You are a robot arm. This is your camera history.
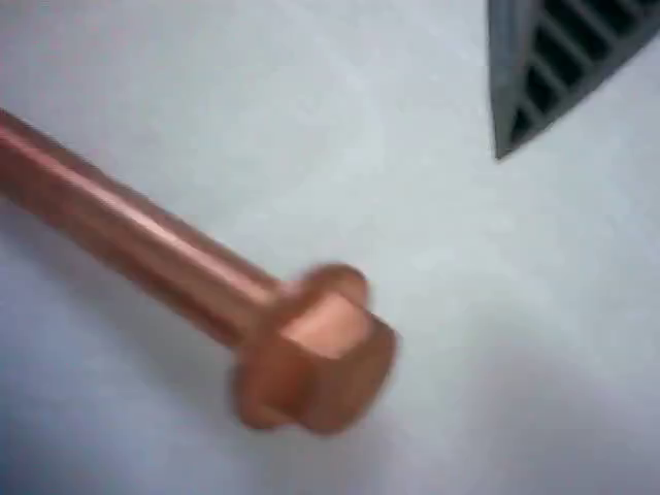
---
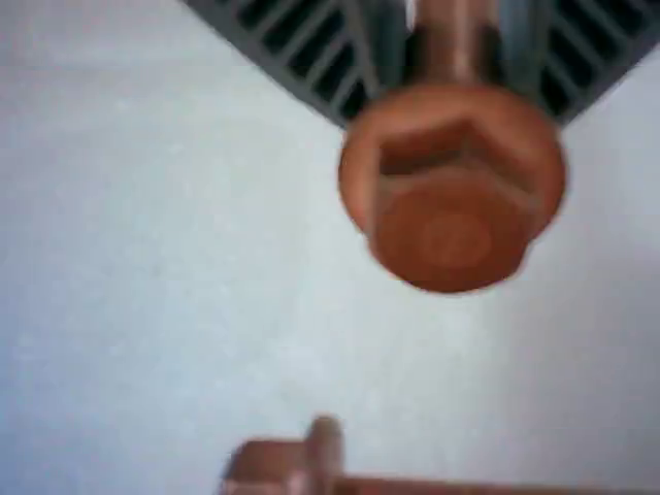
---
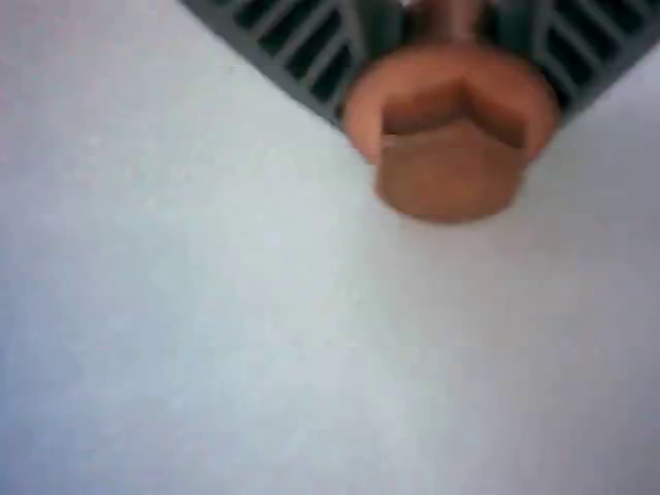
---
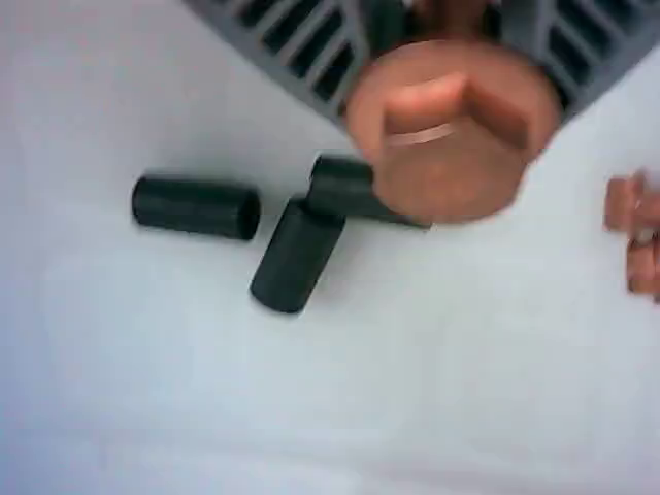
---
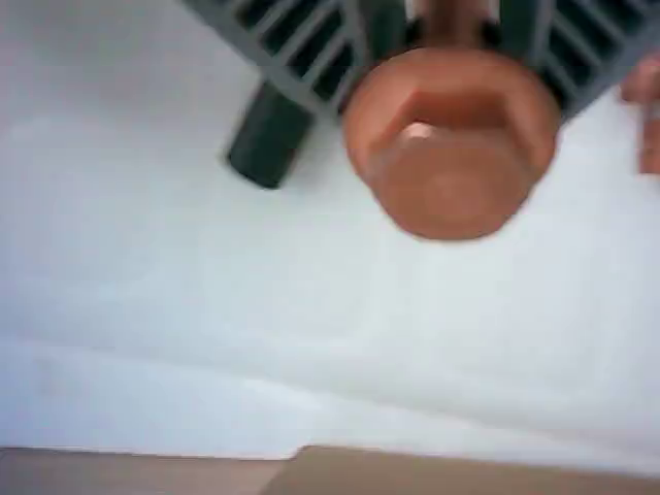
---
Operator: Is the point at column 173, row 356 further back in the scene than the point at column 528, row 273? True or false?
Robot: False
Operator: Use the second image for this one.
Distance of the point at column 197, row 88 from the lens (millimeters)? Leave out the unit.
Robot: 112
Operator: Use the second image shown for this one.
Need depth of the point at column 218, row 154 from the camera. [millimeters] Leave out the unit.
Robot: 124
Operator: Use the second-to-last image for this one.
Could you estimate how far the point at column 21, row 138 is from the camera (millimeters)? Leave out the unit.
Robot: 259
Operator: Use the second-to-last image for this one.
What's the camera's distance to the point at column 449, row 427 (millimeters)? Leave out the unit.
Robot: 270
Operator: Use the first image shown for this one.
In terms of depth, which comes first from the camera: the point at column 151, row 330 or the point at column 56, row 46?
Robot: point at column 56, row 46
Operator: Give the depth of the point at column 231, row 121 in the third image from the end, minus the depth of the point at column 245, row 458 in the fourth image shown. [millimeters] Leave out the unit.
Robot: -134
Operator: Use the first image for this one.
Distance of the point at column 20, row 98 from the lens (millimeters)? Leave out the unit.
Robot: 138
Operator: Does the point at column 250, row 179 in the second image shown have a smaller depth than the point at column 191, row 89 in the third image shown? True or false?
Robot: False
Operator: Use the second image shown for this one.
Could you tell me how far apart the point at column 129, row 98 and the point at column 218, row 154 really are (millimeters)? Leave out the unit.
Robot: 25
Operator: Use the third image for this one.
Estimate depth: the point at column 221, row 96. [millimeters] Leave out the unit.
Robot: 103
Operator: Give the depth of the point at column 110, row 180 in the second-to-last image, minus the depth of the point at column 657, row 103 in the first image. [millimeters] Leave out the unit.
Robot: 156
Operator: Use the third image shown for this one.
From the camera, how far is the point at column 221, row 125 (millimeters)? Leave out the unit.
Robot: 107
